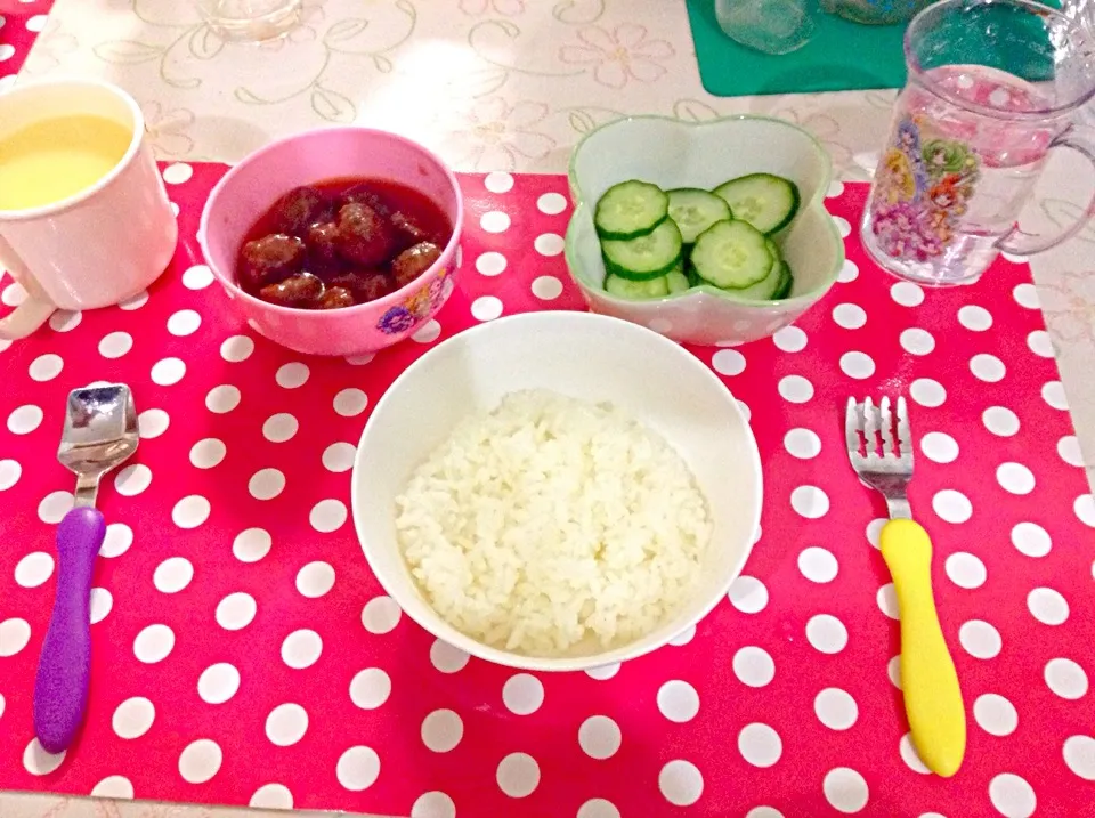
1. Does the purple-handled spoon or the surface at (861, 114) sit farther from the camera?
The surface at (861, 114)
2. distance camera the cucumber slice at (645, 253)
484 millimetres
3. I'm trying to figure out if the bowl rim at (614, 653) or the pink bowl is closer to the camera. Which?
The bowl rim
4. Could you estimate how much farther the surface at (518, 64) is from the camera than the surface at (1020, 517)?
176 millimetres
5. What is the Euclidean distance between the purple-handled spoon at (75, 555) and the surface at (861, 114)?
430 millimetres
